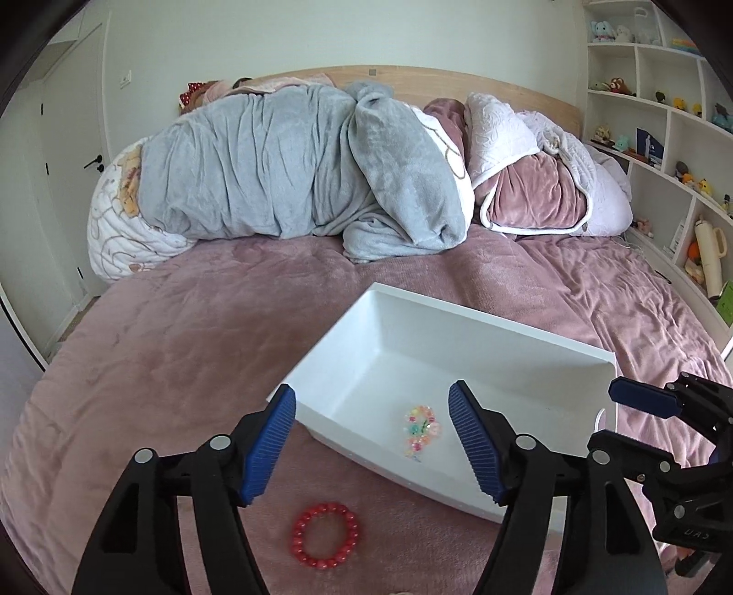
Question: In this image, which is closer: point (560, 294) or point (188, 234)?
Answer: point (560, 294)

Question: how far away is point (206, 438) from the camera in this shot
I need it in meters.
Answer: 0.287 meters

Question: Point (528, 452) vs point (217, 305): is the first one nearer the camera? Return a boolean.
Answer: true

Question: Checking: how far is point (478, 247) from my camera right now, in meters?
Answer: 0.541 meters

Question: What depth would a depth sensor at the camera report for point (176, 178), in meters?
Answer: 0.503 meters

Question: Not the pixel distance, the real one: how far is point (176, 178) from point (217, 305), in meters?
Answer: 0.360 meters

